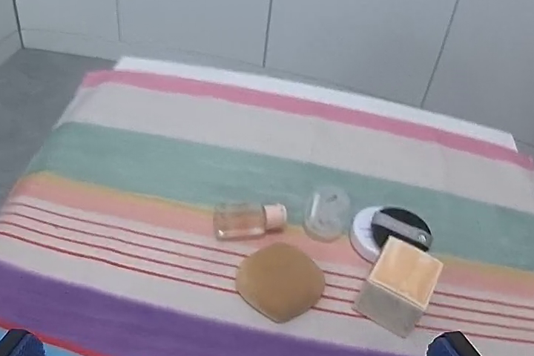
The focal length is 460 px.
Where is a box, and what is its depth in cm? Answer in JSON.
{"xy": [400, 286], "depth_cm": 32.0}
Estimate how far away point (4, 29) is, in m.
1.424
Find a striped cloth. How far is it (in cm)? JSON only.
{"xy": [163, 334], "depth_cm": 33.4}
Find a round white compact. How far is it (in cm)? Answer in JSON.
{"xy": [364, 235], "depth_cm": 39.2}
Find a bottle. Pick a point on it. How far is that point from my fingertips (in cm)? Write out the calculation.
Where the fingertips would meet: pixel (231, 326), depth ≈ 13.1 cm
Bottle: pixel (246, 219), depth ≈ 39.2 cm
Forward = object depth - fingertip depth = 39.2 - 13.1 = 26.1 cm
Right of the fingertips ≈ 1.3 cm
Down from the fingertips ≈ -2.4 cm
Total distance = √(forward² + right² + down²) = √(26.1² + 1.3² + (-2.4)²) = 26.2 cm
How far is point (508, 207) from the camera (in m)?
0.445
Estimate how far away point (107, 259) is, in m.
0.376
